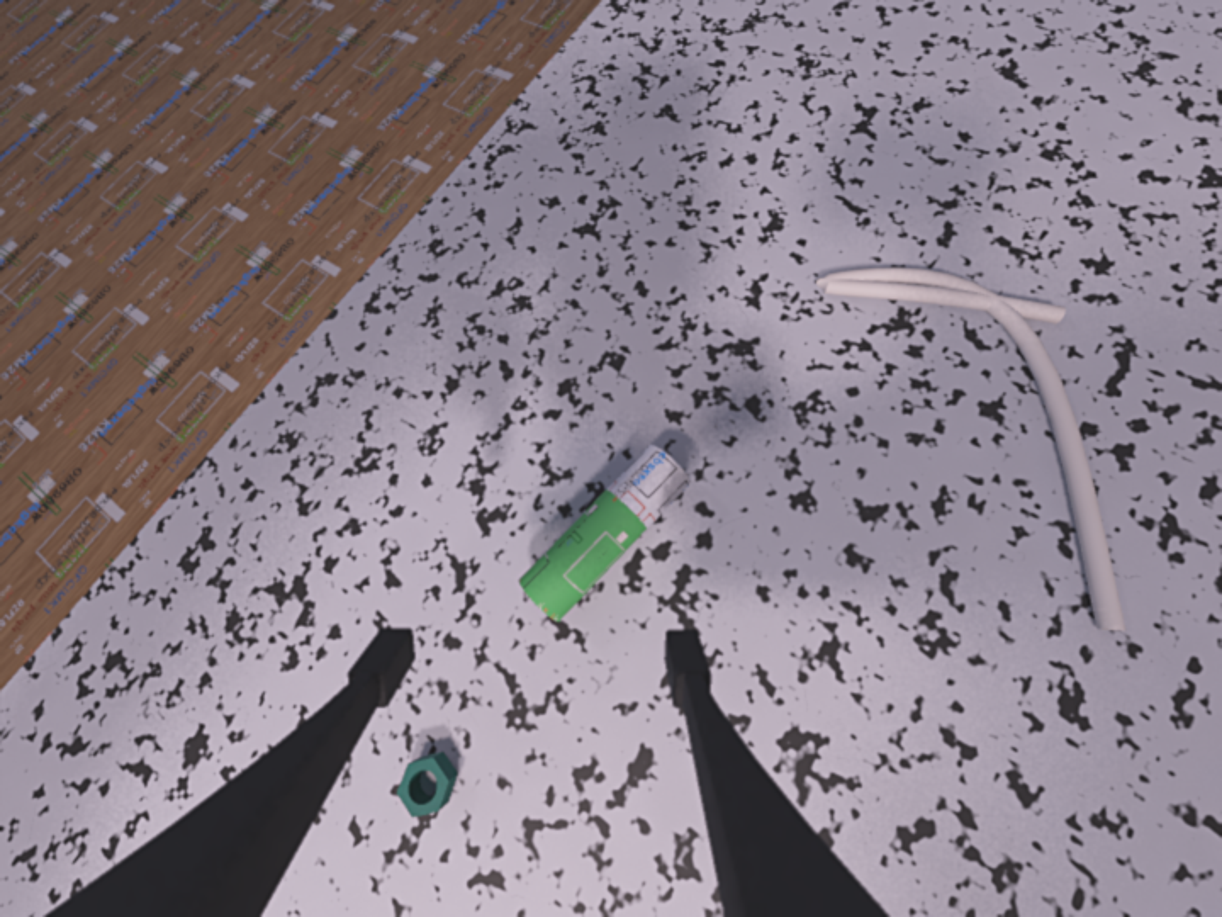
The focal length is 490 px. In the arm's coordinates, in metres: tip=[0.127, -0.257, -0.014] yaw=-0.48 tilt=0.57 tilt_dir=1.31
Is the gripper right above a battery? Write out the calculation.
Battery: pixel (603, 532)
Where the gripper would land: (582, 633)
Error right in the image ≈ 0.010 m
Error up in the image ≈ 0.035 m
Image right, in the arm's axes = (cos(yaw), sin(yaw)) = (cos(-0.48), sin(-0.48)) = (0.887, -0.462)
Image up, in the arm's axes = (-sin(yaw), cos(yaw)) = (0.462, 0.887)
Move = error right × image right + error up × image up = 0.010 × (0.887, -0.462) + 0.035 × (0.462, 0.887) = (0.025, 0.026) m
Target = tip + move = (0.127, -0.257) + (0.025, 0.026) = (0.152, -0.231) m
Length of the move = √(0.025² + 0.026²) = 0.036 m
Lined up (within 0.02 m)? 0.036 ≥ 0.02, so no
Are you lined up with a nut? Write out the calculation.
Nut: pixel (414, 788)
Where the gripper would land: (582, 633)
Error right in the image ≈ -0.057 m
Error up in the image ≈ -0.051 m
Image right, in the arm's axes = (cos(yaw), sin(yaw)) = (cos(-0.48), sin(-0.48)) = (0.887, -0.462)
Image up, in the arm's axes = (-sin(yaw), cos(yaw)) = (0.462, 0.887)
Move = error right × image right + error up × image up = -0.057 × (0.887, -0.462) + (-0.051) × (0.462, 0.887) = (-0.074, -0.019) m
Target = tip + move = (0.127, -0.257) + (-0.074, -0.019) = (0.053, -0.276) m
Length of the move = √((-0.074)² + (-0.019)²) = 0.076 m
Lined up (within 0.02 m)? 0.076 ≥ 0.02, so no
